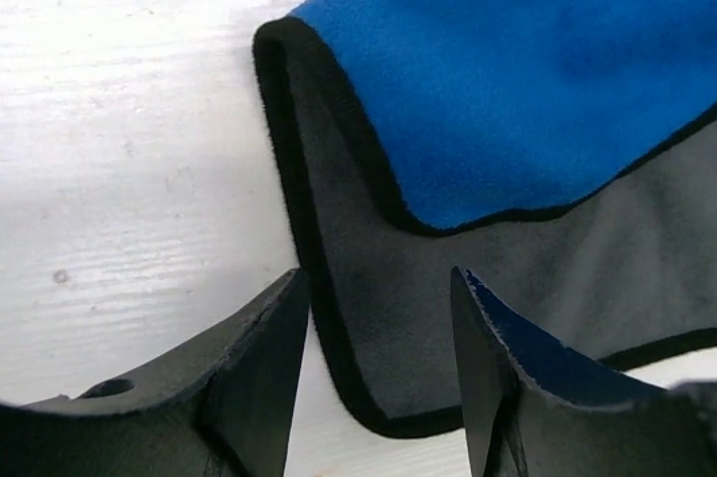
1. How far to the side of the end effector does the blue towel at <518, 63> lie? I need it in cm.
4.6 centimetres right
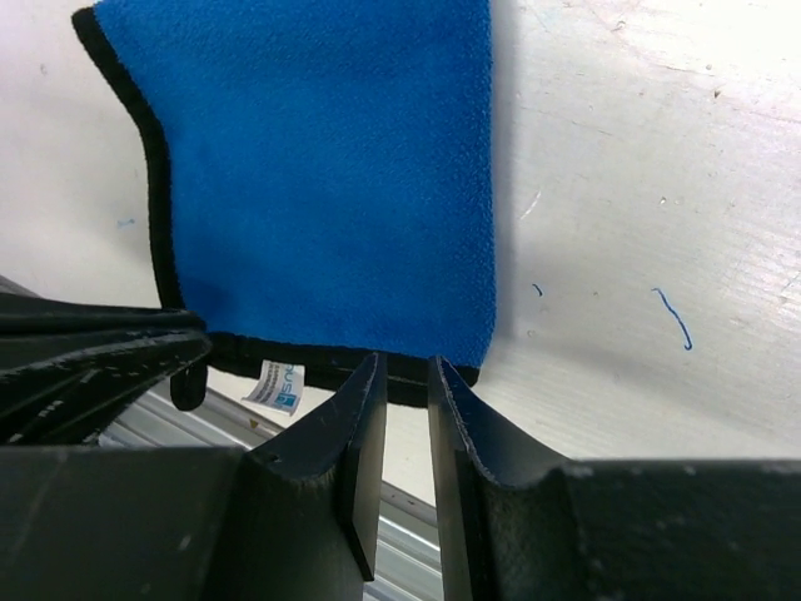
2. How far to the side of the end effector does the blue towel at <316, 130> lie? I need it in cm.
3.1 centimetres left
